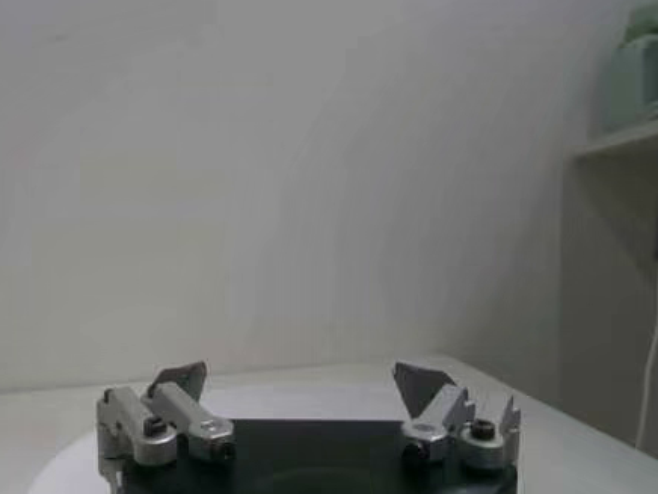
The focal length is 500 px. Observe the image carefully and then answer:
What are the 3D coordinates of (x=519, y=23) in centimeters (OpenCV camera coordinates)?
(27.5, -32.4, 75.3)

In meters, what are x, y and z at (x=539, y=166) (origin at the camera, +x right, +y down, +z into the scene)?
(0.307, -0.117, 0.763)

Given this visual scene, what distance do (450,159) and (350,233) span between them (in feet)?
0.594

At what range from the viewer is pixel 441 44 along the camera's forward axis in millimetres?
727

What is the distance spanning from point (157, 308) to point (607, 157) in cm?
68.6

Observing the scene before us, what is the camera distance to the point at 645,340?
80.0 cm

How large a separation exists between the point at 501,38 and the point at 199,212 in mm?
502

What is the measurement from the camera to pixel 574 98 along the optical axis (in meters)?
0.773

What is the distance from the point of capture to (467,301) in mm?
742

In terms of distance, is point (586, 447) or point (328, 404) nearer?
point (586, 447)

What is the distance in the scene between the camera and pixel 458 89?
73.4cm

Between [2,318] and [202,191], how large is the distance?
312 millimetres

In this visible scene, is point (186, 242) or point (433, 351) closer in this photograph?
point (186, 242)

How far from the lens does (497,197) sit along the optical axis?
75.0 centimetres

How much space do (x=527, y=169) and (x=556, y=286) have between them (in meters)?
0.178

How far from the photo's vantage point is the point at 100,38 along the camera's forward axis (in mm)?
626

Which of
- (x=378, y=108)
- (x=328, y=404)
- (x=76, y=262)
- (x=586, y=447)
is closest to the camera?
(x=586, y=447)

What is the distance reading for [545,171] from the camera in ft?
2.512

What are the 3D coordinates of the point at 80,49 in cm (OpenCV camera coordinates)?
(-32.7, -26.0, 62.1)

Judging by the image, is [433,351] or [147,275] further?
[433,351]

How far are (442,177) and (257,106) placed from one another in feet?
0.926

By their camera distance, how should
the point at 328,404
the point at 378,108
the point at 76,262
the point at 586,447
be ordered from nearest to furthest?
1. the point at 586,447
2. the point at 328,404
3. the point at 76,262
4. the point at 378,108

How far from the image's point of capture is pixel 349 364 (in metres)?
0.695
